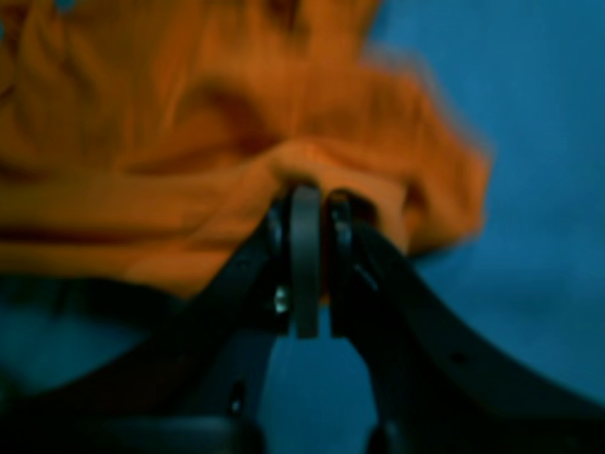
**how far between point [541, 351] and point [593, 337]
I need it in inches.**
1.0

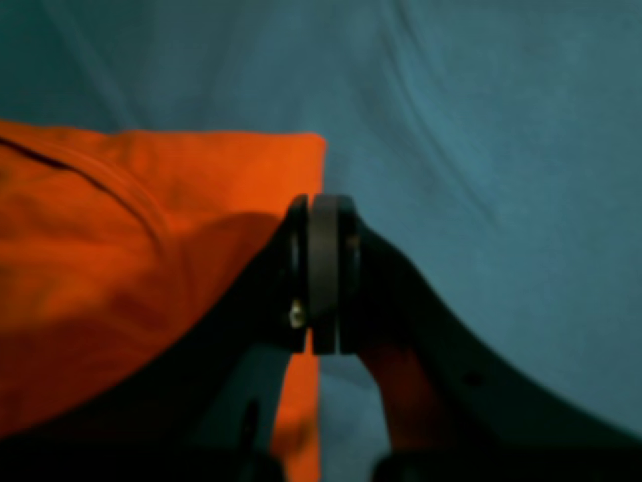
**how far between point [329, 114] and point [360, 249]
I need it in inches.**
4.2

